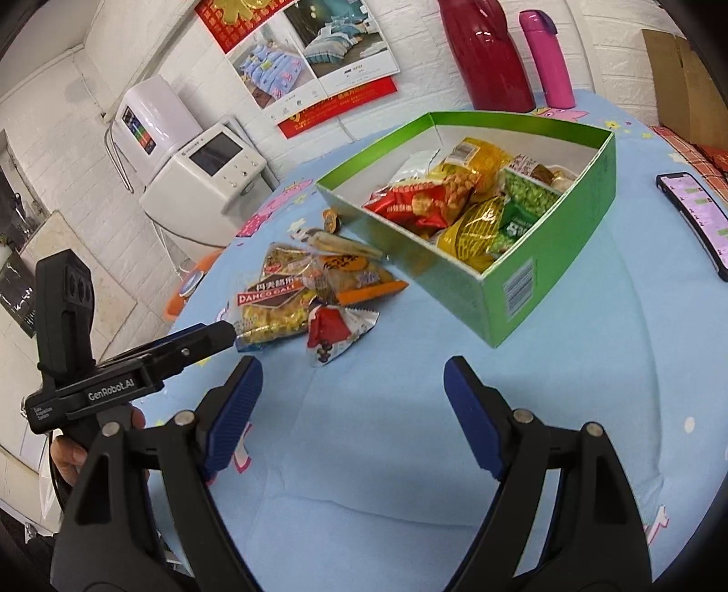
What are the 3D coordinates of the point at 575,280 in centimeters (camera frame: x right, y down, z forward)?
(15.6, -0.6, 15.1)

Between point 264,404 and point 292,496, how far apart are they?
88mm

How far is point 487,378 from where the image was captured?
0.494 ft

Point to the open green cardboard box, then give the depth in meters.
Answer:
(510, 292), 0.131 meters

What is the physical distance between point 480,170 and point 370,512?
11.21 inches

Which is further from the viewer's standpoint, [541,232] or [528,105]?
[528,105]

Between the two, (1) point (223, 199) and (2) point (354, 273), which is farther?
(1) point (223, 199)

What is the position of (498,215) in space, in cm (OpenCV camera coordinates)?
(10.2, -5.1, 17.2)

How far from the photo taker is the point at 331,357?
219 millimetres

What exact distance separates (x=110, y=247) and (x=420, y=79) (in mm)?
1091

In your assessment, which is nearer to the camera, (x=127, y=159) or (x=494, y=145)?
(x=494, y=145)

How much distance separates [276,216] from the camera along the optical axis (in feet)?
1.69

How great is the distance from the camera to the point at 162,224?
2.626ft

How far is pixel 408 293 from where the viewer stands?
230 millimetres

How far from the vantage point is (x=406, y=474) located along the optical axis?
0.458 ft

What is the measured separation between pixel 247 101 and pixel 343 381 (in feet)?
2.48

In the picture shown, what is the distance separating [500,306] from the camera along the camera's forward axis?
5.25 inches

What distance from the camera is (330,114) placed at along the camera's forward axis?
23.16 inches
